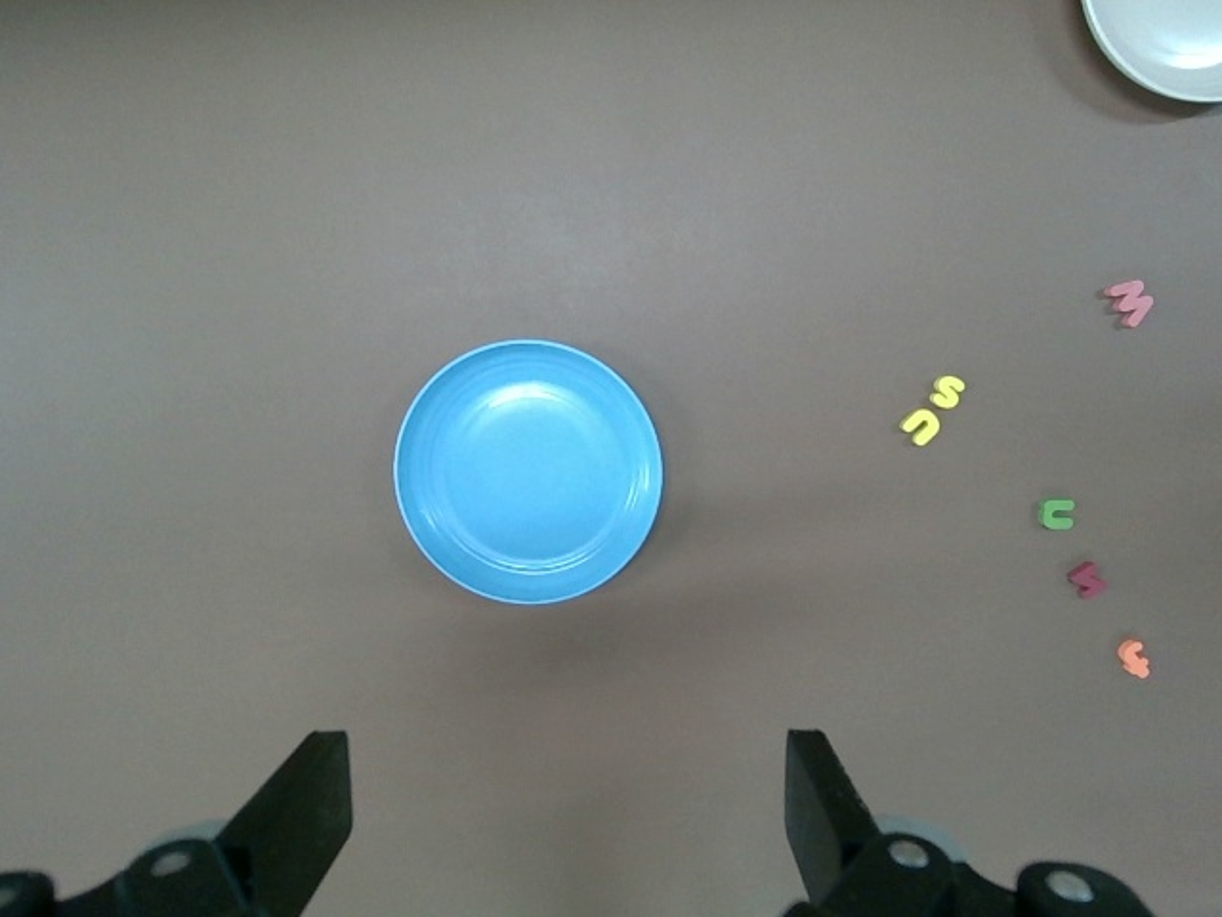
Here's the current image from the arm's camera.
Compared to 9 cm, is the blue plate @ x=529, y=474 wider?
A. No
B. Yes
B
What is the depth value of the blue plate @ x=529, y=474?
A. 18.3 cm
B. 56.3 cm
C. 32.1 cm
B
